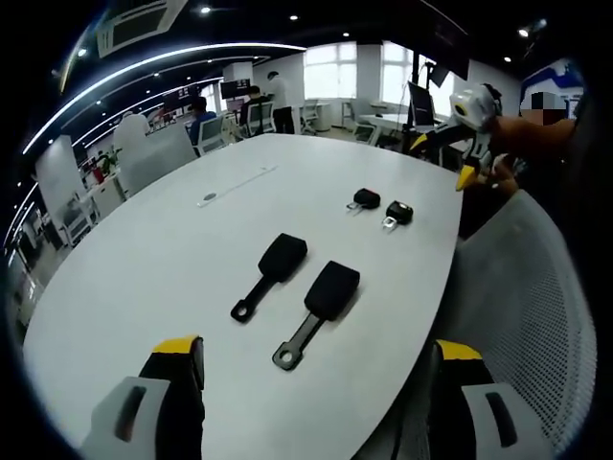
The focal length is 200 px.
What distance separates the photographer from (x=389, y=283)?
0.286m

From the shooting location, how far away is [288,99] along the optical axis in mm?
2868

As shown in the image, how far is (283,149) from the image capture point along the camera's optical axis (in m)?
0.806

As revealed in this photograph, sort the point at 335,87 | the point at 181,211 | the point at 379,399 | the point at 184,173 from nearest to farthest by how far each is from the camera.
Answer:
the point at 379,399 < the point at 181,211 < the point at 184,173 < the point at 335,87

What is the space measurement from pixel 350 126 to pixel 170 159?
4383 mm

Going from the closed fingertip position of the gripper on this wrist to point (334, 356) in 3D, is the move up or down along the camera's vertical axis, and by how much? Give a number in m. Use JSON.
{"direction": "down", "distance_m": 0.073}

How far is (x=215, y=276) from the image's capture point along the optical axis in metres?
0.304

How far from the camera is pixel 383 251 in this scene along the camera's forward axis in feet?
1.096

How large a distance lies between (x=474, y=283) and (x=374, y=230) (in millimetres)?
210

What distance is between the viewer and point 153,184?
686 mm

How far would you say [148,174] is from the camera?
71.9 centimetres

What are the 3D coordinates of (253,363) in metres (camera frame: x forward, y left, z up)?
(0.205, 0.074, -0.143)

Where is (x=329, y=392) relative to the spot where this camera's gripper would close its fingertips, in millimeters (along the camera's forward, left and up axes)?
(64, -12, -103)

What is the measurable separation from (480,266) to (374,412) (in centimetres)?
26.5

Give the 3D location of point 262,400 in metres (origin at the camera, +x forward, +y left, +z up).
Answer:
(0.172, 0.059, -0.173)

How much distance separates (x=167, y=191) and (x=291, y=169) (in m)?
0.481

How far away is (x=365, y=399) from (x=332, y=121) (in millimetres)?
5167

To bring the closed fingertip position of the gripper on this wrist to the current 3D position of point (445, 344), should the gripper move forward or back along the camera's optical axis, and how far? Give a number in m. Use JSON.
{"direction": "back", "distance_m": 0.033}

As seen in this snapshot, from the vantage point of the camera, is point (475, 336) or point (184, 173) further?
point (184, 173)

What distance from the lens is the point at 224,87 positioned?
8.138 feet

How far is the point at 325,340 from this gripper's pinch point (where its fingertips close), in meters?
0.127

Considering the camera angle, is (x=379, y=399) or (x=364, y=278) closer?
(x=379, y=399)

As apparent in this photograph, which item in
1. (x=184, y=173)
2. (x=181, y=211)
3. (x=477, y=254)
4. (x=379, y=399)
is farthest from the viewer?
(x=184, y=173)

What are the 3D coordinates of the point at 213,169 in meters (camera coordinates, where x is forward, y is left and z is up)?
(0.690, 0.404, 0.296)

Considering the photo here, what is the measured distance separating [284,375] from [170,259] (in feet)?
1.044

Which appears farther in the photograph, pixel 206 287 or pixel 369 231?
pixel 369 231

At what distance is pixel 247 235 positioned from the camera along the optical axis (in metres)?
0.377
